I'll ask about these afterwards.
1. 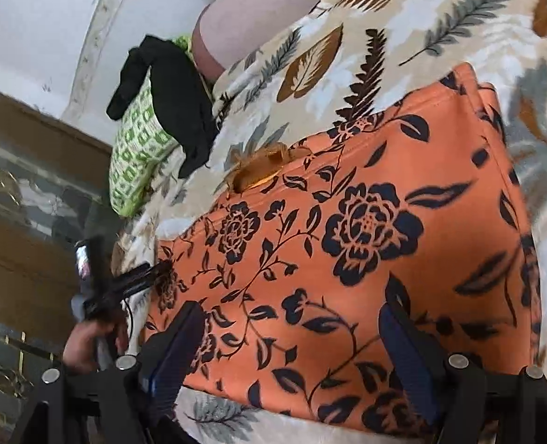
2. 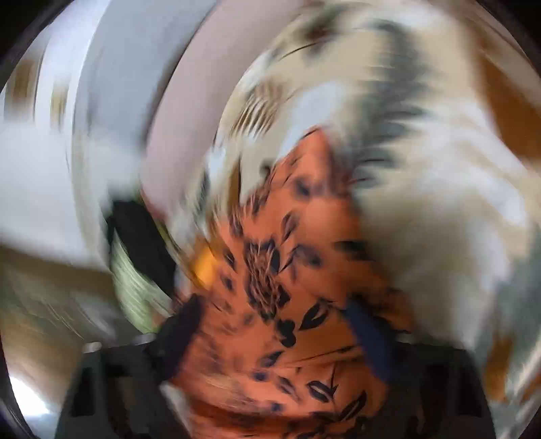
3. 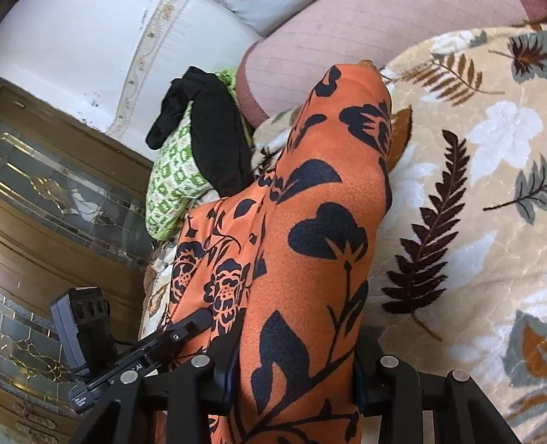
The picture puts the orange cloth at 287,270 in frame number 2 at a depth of 15.1 centimeters.
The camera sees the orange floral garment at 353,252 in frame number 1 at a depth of 18.4 centimeters.
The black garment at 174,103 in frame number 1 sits 61.4 centimeters from the camera.
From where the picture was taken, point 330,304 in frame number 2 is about 12.0 centimeters away.
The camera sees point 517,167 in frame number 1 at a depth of 13.1 centimeters.
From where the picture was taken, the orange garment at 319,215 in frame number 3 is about 8.0 centimeters away.
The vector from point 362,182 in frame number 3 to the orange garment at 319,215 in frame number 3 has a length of 2.1 centimeters.
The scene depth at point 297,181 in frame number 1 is 26.7 centimeters.
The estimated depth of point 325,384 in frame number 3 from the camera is 6.4 centimeters.
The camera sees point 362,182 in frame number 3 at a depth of 8.4 centimeters.
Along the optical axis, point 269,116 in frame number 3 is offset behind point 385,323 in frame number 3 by 35.3 centimeters.
